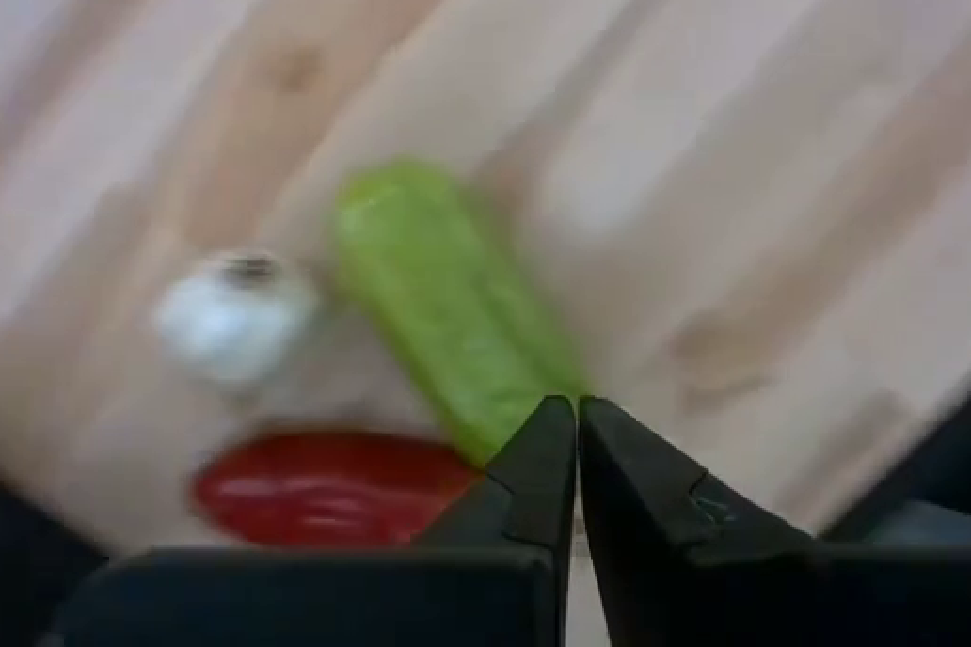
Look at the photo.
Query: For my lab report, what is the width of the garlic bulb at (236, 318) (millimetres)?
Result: Maybe 37 mm.
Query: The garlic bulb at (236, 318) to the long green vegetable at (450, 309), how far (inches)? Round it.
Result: My estimate is 2 in.
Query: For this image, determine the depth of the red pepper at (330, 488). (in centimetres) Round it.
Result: Looks like 20 cm.
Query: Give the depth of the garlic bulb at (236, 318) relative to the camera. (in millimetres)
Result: Looks like 168 mm.
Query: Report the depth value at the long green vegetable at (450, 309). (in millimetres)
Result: The camera is 168 mm from the long green vegetable at (450, 309).
